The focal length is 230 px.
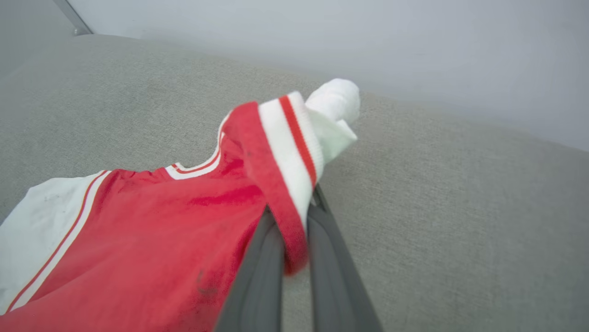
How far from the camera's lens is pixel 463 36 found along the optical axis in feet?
1.116

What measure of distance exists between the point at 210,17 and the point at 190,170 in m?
0.433

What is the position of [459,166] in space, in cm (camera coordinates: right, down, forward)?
(17.8, 0.3, 23.8)

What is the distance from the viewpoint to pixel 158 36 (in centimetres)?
61.8

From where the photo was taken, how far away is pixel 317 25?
0.420m

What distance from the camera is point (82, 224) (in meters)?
0.208

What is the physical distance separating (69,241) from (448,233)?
0.352 meters

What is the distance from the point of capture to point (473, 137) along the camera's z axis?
0.873 ft

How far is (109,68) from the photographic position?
368mm

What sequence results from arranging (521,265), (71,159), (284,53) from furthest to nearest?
(284,53) → (71,159) → (521,265)

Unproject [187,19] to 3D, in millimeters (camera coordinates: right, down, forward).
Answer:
(-256, -347, 532)

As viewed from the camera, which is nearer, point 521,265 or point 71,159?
point 521,265

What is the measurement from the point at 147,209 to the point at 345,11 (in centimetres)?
41.7

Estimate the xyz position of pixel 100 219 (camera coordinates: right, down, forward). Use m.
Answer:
(-0.185, 0.053, 0.208)

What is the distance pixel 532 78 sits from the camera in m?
0.340

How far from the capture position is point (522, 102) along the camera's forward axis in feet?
1.229

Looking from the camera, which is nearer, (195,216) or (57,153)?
(195,216)

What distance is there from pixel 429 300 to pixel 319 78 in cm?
29.6

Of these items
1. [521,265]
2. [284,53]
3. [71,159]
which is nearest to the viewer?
[521,265]

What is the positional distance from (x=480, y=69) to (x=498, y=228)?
300 millimetres

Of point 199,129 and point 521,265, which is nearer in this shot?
point 521,265

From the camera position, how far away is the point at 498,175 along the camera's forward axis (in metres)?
0.232

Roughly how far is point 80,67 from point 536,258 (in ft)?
2.197
